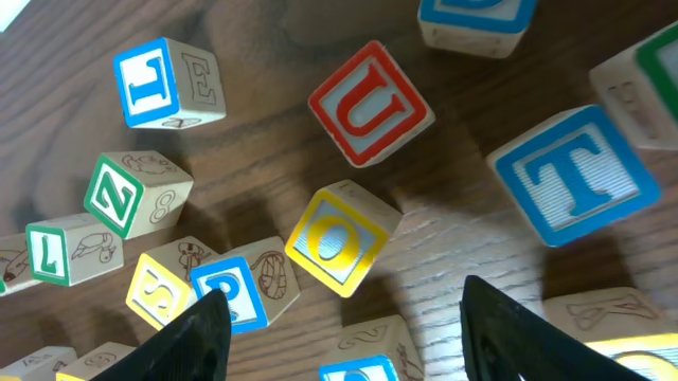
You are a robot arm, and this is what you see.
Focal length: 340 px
Expressed in the hand's own frame, the displacement to the block located at (371, 109) is 11 mm to the right, 49 mm up and 38 mm forward.
